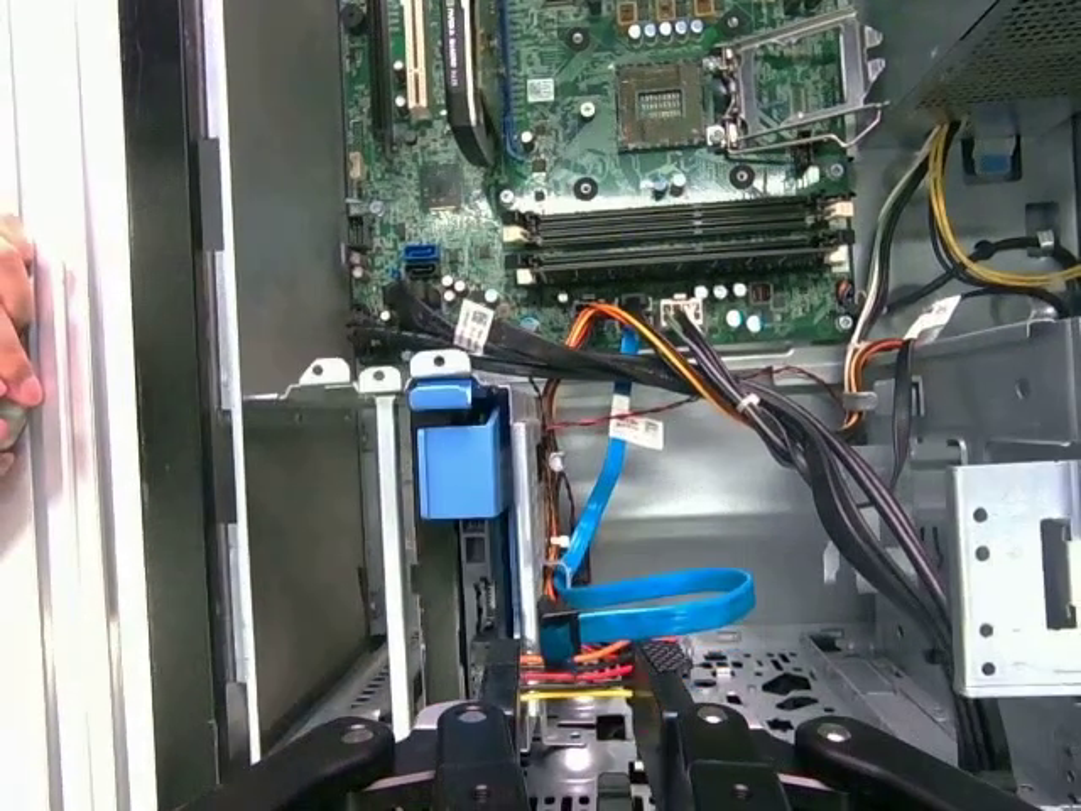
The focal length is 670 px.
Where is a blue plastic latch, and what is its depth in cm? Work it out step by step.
Position in the image: (463, 463)
Endpoints: (460, 427), (466, 518)
Size in pixels = sqrt((466 - 460)^2 + (518 - 427)^2) = 91 px
Real size: about 2.6 cm
Depth = focal length * real size / size in pixels = 670 * 2.6 / 91 = 19.1 cm
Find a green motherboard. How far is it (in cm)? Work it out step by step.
Position in the image: (558, 185)
Endpoints: (348, 172), (850, 172)
Size in pixels = 850 - 348 = 502 px
Real size: about 24.5 cm
Depth = focal length * real size / size in pixels = 670 * 24.5 / 502 = 32.7 cm
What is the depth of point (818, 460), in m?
0.244
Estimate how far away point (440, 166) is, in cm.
33.6
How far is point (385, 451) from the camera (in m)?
0.196
